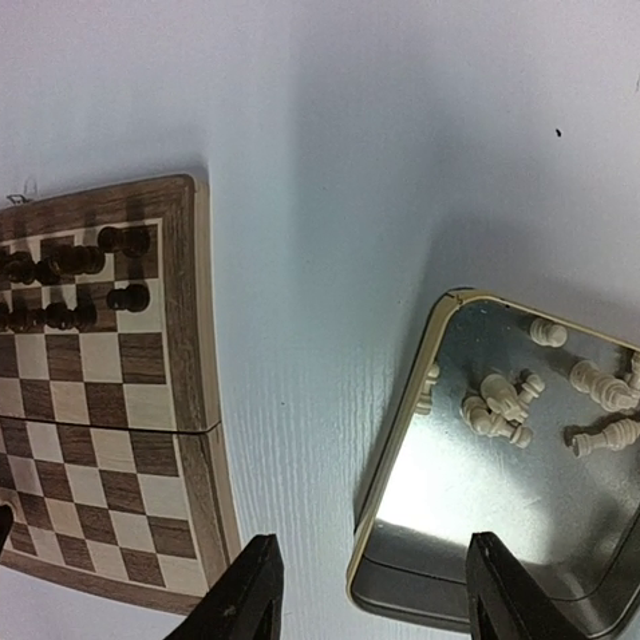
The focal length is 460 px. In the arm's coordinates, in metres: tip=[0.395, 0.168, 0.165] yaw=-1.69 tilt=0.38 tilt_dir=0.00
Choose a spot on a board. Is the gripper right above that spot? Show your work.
Board: at (90, 431)
Going straight down, the gripper lands at: (388, 387)
Error right in the image ~ -0.185 m
Error up in the image ~ -0.028 m
Image right, in the arm's axes = (cos(yaw), sin(yaw)) = (cos(-1.69), sin(-1.69)) = (-0.119, -0.993)
Image up, in the arm's axes = (-sin(yaw), cos(yaw)) = (0.993, -0.119)
Move = error right * image right + error up * image up = -0.185 * (-0.119, -0.993) + (-0.028) * (0.993, -0.119) = (-0.006, 0.187) m
Target = tip + move = (0.395, 0.168) + (-0.006, 0.187) = (0.389, 0.355) m
Length of the move = sqrt((-0.006)**2 + 0.187**2) = 0.187 m
Lined up (within 0.02 m)? 0.187 >= 0.02, so no
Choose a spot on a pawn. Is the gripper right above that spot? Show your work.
Pawn: at (133, 297)
Going straight down, the gripper lands at: (388, 387)
Error right in the image ~ -0.135 m
Error up in the image ~ 0.054 m
Image right, in the arm's axes = (cos(yaw), sin(yaw)) = (cos(-1.69), sin(-1.69)) = (-0.119, -0.993)
Image up, in the arm's axes = (-sin(yaw), cos(yaw)) = (0.993, -0.119)
Move = error right * image right + error up * image up = -0.135 * (-0.119, -0.993) + 0.054 * (0.993, -0.119) = (0.070, 0.128) m
Target = tip + move = (0.395, 0.168) + (0.070, 0.128) = (0.465, 0.296) m
Length of the move = sqrt(0.070**2 + 0.128**2) = 0.146 m
Lined up (within 0.02 m)? 0.146 >= 0.02, so no
